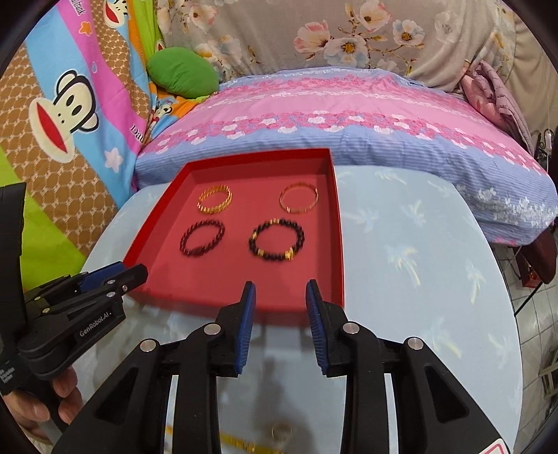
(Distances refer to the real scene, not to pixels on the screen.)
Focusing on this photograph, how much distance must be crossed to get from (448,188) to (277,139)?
31.4cm

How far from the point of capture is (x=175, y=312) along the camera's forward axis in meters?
0.208

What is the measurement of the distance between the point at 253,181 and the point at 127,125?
0.408 metres

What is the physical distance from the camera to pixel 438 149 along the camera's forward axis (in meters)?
0.307

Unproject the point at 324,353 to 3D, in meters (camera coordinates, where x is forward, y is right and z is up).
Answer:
(0.069, 0.016, -0.043)

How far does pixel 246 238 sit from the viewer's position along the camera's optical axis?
0.868 ft

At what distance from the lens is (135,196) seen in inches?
15.45

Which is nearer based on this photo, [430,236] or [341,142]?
[430,236]

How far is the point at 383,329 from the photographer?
0.167 meters

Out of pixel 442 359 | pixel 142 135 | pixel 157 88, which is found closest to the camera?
pixel 442 359

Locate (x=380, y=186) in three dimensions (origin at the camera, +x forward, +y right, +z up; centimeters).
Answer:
(29.3, 15.0, 7.3)

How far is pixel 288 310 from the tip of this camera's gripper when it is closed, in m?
0.025

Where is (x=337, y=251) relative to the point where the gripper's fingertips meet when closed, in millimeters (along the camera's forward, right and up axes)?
(72, 54, 20)

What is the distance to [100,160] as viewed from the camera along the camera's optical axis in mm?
322

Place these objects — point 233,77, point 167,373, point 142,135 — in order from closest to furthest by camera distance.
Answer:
1. point 167,373
2. point 142,135
3. point 233,77

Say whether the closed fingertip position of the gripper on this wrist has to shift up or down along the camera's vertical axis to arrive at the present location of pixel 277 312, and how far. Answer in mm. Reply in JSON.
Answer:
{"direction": "down", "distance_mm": 21}

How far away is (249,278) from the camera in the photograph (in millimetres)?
225

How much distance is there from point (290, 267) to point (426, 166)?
1.069ft

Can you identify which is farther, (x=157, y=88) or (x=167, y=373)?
(x=157, y=88)

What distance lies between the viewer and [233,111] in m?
0.529

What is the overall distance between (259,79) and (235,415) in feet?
3.621

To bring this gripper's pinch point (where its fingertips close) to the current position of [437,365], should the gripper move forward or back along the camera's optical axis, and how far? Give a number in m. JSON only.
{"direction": "back", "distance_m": 0.080}

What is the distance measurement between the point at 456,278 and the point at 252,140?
0.391 m

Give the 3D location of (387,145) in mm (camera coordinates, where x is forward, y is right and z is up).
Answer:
(330, 192, 160)

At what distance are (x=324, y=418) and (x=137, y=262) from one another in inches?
10.38

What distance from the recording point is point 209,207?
315 millimetres

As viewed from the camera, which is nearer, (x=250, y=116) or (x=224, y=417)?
(x=224, y=417)
